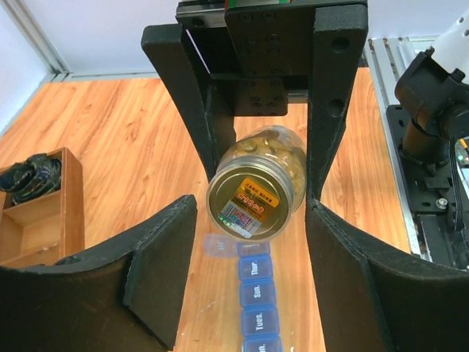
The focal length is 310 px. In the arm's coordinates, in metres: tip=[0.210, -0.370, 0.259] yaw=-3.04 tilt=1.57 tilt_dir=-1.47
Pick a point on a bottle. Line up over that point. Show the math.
Bottle: pixel (256, 188)
Where the gripper would land: (281, 321)
Offset right in the image ≈ 0.008 m, ignoring height (the point only appears left of the landing spot because of the viewpoint)
Offset up in the image ≈ -0.002 m
Image right, in the arm's axes = (cos(yaw), sin(yaw)) = (cos(-3.04), sin(-3.04)) = (-0.995, -0.101)
Image up, in the arm's axes = (-sin(yaw), cos(yaw)) = (0.101, -0.995)
Move = offset right · image right + offset up · image up = 0.008 · (-0.995, -0.101) + (-0.002) · (0.101, -0.995) = (-0.008, 0.001) m
Goal = tip + move = (0.210, -0.370) + (-0.008, 0.001) = (0.202, -0.369) m
Length of the move = √((-0.008)² + 0.001²) = 0.008 m
Lined up before the move (within 0.02 m)? 0.008 < 0.02, so yes
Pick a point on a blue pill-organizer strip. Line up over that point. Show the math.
Blue pill-organizer strip: pixel (258, 296)
Where the gripper would land: (281, 321)
Offset right in the image ≈ -0.023 m
Offset up in the image ≈ 0.024 m
Image right, in the arm's axes = (cos(yaw), sin(yaw)) = (cos(-3.04), sin(-3.04)) = (-0.995, -0.101)
Image up, in the arm's axes = (-sin(yaw), cos(yaw)) = (0.101, -0.995)
Move = offset right · image right + offset up · image up = -0.023 · (-0.995, -0.101) + 0.024 · (0.101, -0.995) = (0.025, -0.022) m
Goal = tip + move = (0.210, -0.370) + (0.025, -0.022) = (0.235, -0.392) m
Length of the move = √(0.025² + (-0.022)²) = 0.033 m
Lined up before the move (within 0.02 m)? 0.033 ≥ 0.02, so no
